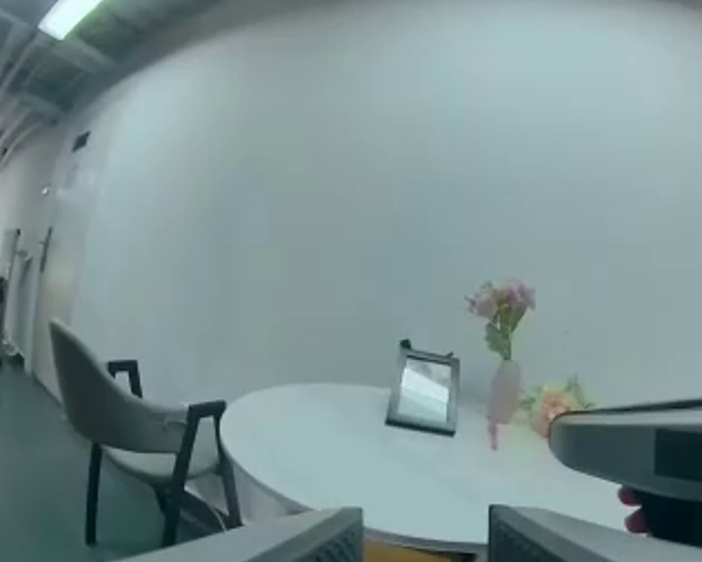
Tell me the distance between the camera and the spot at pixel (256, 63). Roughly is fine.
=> 144 cm
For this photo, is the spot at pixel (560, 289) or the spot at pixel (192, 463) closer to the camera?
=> the spot at pixel (560, 289)
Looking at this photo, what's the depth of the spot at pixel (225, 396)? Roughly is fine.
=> 119 cm
